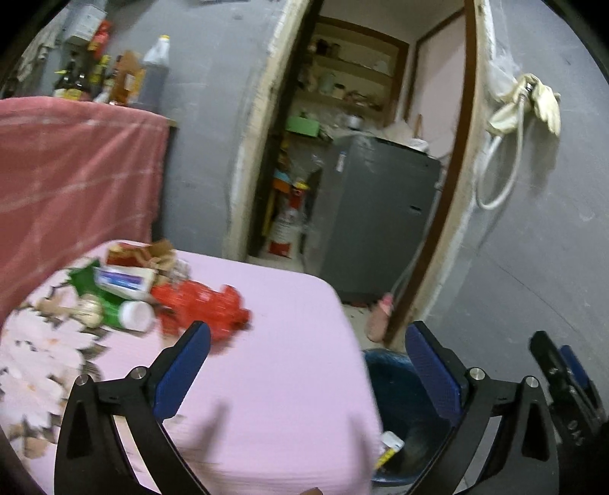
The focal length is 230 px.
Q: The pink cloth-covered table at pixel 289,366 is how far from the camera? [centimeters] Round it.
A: ~21 cm
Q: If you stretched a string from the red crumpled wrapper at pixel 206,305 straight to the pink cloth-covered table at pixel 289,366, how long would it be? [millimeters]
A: ~101 mm
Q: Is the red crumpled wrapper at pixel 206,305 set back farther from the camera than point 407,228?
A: no
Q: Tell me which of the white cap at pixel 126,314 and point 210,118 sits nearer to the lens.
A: the white cap at pixel 126,314
